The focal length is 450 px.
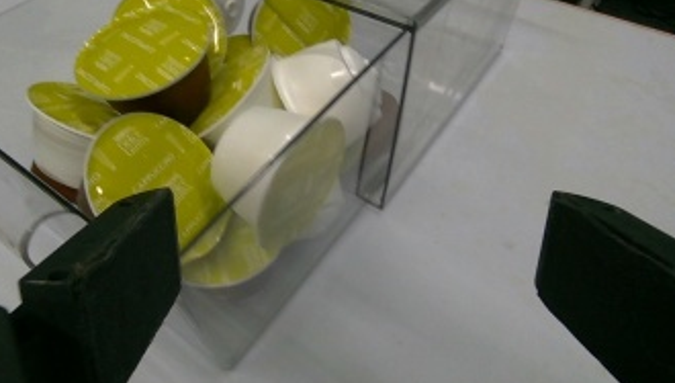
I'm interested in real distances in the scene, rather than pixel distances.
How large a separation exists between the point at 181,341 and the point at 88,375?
0.144 m

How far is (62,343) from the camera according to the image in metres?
0.060

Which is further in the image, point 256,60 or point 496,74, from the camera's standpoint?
point 496,74

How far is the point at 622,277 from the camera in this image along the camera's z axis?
0.073 metres

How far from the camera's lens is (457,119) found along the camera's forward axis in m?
0.296

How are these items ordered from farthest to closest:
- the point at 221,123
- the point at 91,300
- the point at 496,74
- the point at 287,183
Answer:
the point at 496,74 → the point at 221,123 → the point at 287,183 → the point at 91,300

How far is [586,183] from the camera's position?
10.47 inches

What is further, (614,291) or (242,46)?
(242,46)

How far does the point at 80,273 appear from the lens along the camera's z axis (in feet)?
0.195

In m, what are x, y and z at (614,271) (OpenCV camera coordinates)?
(0.046, 0.013, 0.074)

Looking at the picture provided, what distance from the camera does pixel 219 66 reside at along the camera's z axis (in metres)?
0.186

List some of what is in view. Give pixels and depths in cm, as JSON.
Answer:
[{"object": "box", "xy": [420, 64], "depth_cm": 18.6}, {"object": "capsules", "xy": [148, 44], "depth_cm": 16.4}]

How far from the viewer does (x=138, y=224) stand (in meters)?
0.074

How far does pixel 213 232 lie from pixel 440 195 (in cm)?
16.3

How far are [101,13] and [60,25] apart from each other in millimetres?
21

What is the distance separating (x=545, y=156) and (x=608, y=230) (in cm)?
21.9

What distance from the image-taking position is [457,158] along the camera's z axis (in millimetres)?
274

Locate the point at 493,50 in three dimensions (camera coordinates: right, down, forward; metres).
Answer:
(0.109, -0.099, 0.316)
